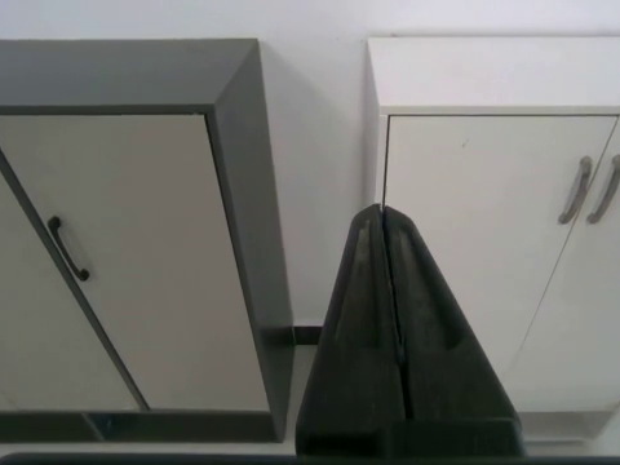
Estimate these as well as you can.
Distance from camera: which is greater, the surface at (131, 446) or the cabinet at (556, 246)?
the surface at (131, 446)
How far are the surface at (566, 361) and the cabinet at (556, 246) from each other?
11.8 inches
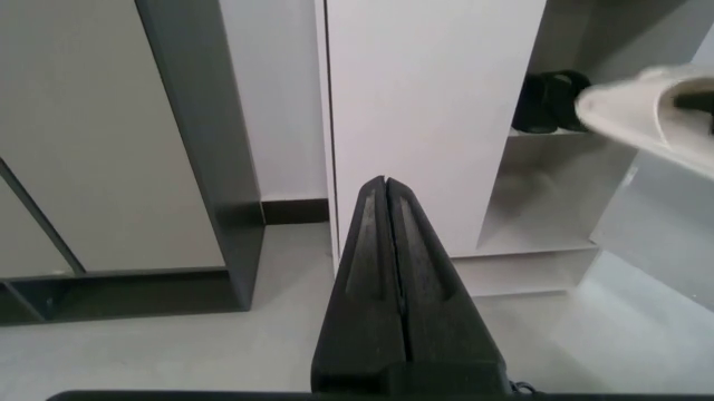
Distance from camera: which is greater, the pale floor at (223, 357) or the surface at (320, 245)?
the surface at (320, 245)
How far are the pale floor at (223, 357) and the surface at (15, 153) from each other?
17.4 inches
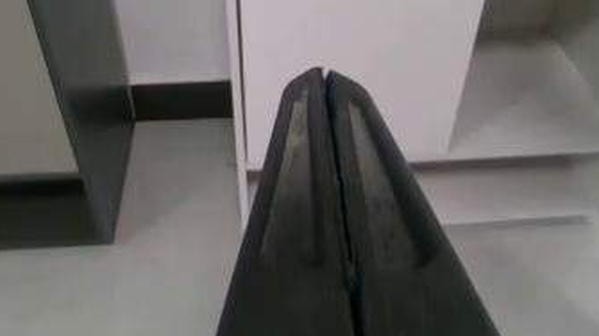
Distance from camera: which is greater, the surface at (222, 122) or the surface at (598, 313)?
the surface at (222, 122)
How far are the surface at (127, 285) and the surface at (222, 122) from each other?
12.8 inches
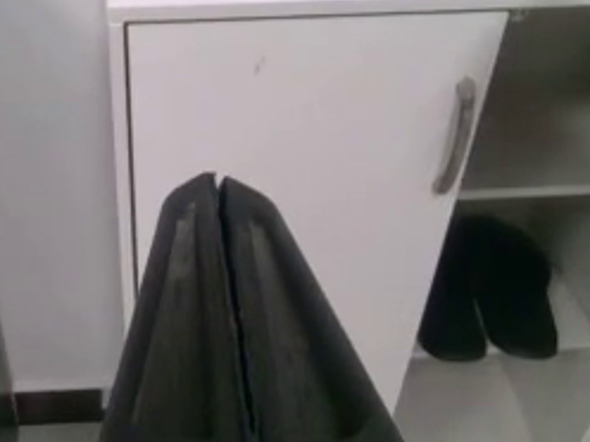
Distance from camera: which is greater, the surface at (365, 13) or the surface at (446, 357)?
the surface at (446, 357)
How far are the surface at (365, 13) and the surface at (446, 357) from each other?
16.5 inches
